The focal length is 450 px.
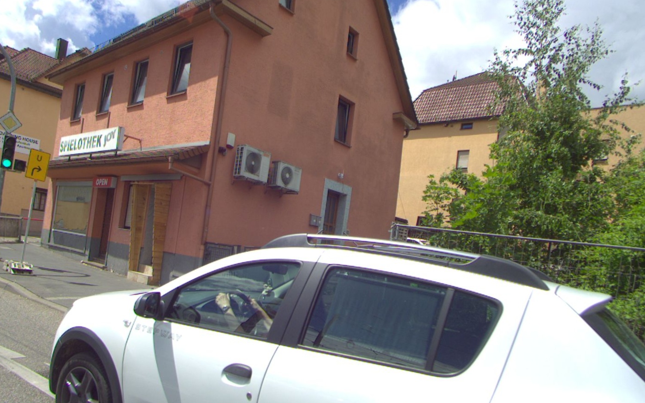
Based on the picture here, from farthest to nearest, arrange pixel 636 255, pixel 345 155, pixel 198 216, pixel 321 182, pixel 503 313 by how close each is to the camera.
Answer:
1. pixel 345 155
2. pixel 321 182
3. pixel 198 216
4. pixel 636 255
5. pixel 503 313

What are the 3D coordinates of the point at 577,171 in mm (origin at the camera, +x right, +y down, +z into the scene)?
(4571, -498, 8809)

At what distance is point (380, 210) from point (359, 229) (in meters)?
1.43

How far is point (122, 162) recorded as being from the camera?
443 inches

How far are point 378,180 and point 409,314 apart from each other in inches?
529

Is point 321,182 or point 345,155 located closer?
point 321,182

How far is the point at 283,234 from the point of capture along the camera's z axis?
12509 mm

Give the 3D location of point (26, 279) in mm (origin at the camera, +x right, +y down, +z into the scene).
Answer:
(-6189, 1538, 8854)

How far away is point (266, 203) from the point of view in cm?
1200

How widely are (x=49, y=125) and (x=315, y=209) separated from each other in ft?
71.0

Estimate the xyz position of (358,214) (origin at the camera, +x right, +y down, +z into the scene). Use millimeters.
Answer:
(1173, 437, 15328)

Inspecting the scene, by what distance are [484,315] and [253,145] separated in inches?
402

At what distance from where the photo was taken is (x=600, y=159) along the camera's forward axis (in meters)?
9.04

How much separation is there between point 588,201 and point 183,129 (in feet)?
28.6

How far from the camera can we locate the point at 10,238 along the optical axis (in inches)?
653

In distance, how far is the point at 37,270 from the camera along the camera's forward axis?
411 inches

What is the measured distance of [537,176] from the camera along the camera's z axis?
8710 millimetres

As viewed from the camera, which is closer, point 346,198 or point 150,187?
point 150,187

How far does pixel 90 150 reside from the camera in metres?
12.7

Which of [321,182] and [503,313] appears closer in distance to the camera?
[503,313]

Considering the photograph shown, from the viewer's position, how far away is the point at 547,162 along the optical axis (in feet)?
28.8

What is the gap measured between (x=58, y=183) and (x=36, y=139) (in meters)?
13.1

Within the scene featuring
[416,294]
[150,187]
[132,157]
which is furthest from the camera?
[150,187]
